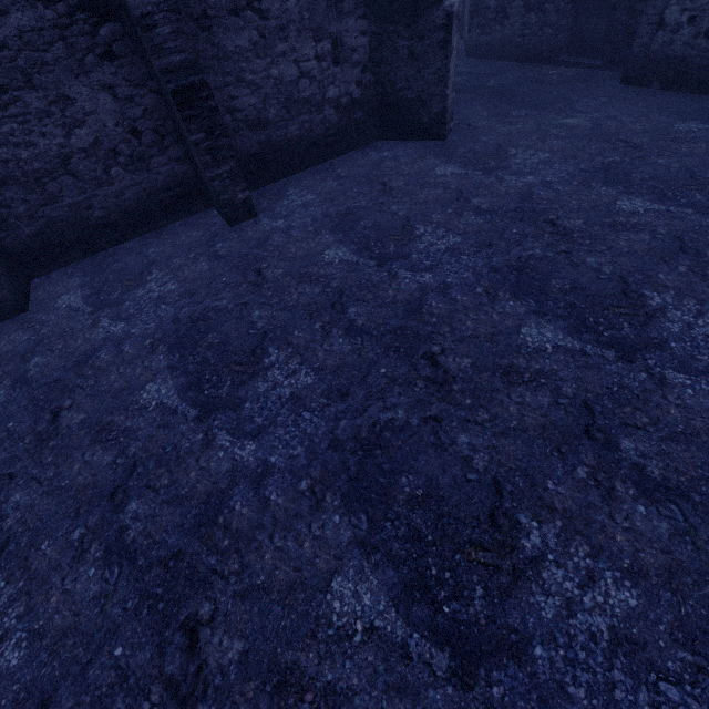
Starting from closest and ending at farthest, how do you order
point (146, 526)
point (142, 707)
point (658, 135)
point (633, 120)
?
point (142, 707), point (146, 526), point (658, 135), point (633, 120)

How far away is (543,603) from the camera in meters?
2.56

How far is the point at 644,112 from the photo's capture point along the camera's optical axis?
7.61 metres

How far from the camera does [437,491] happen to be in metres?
3.18

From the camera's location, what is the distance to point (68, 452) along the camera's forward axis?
4043mm

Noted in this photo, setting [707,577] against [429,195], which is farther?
[429,195]

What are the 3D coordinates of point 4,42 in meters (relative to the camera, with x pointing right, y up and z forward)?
(-4.91, 4.38, 4.98)

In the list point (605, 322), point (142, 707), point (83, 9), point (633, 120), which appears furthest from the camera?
point (633, 120)

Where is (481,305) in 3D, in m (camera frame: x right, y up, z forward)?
(1.64, 0.64, 4.59)

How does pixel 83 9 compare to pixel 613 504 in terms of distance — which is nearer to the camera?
pixel 613 504

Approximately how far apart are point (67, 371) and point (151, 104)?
15.7ft

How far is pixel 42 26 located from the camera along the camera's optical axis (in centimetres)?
507

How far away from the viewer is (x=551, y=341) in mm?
4055

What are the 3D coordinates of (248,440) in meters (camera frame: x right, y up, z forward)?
(-1.13, -0.92, 3.80)

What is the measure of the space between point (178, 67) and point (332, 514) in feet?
21.5

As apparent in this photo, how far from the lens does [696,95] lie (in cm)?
777

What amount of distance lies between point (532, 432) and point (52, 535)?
4.74 meters

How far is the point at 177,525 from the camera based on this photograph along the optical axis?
131 inches

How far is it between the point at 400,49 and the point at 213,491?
347 inches

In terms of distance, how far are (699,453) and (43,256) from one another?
32.5 ft

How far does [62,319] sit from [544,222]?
7891 millimetres

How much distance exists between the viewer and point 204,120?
5.70 metres

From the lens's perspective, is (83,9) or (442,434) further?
(83,9)
